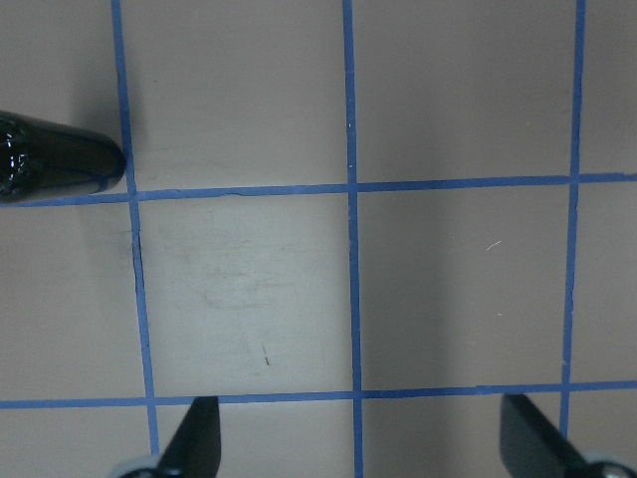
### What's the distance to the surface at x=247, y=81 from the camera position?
0.486 meters.

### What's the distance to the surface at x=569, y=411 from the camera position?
0.534 meters.

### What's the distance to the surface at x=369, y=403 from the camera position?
0.534 meters.

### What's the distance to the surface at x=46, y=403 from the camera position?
0.536 meters.

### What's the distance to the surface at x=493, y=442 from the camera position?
0.540 meters.

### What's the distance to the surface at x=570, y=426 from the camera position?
0.536 meters.

